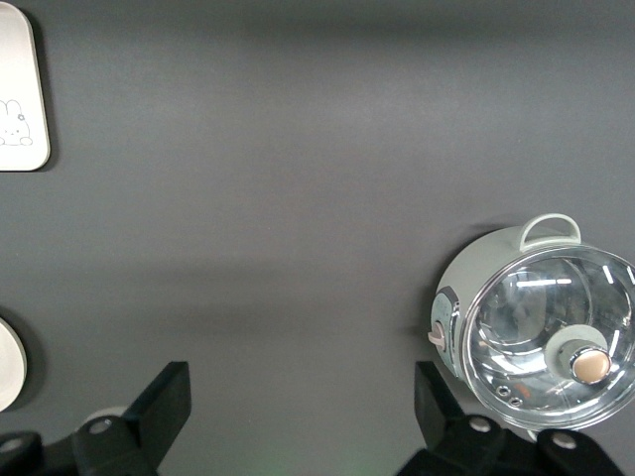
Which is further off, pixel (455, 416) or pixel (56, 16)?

pixel (56, 16)

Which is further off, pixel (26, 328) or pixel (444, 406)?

pixel (26, 328)

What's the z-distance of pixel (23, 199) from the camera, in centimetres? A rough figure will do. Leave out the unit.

57

